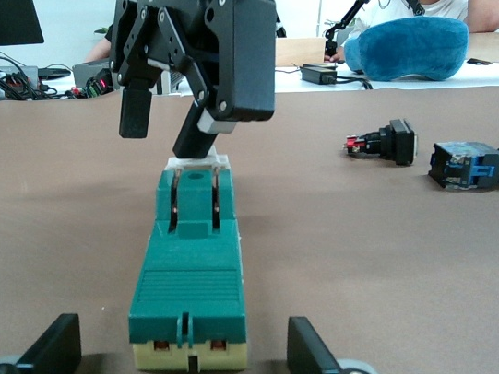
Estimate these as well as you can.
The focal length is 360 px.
how much sideways and how much vertical for the gripper to target the white lever
Use inches. Round it. Number only. Count right and down as positive. Answer: +0, -3
Let me know the depth of the load switch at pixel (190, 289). Use inches. Round it. Number only. Answer: 5
Going 2 inches along the direction the fingers point: short of the white lever still? Answer: Yes.
Would you say the end effector should go up or down, in its camera view, to point directly at the load switch? Answer: up
